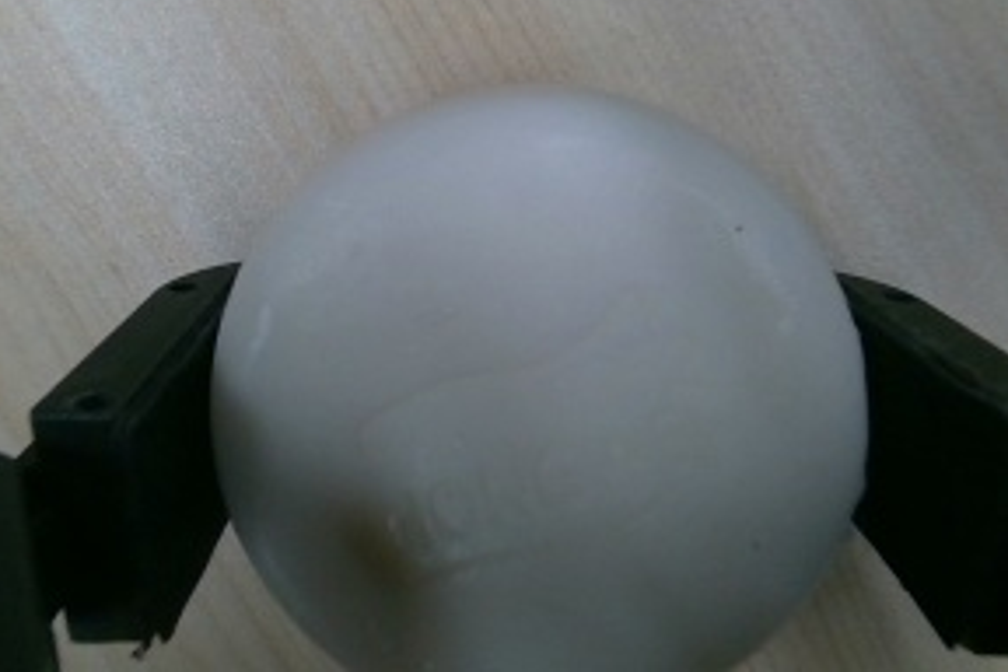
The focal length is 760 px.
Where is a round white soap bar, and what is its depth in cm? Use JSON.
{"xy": [540, 432], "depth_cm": 6.7}
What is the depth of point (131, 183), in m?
0.105
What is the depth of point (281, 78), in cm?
10.2
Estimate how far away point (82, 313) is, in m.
0.108
